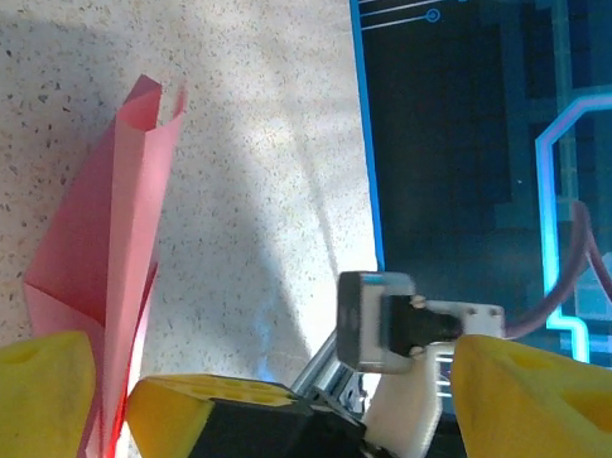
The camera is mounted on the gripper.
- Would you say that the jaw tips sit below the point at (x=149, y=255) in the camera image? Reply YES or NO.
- YES
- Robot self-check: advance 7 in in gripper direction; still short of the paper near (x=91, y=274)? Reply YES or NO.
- NO
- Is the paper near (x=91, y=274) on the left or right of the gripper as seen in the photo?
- left
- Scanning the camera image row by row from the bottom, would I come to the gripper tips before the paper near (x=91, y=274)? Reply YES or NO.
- YES
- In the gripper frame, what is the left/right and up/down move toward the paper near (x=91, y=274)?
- left: 2.8 in, down: 2.0 in
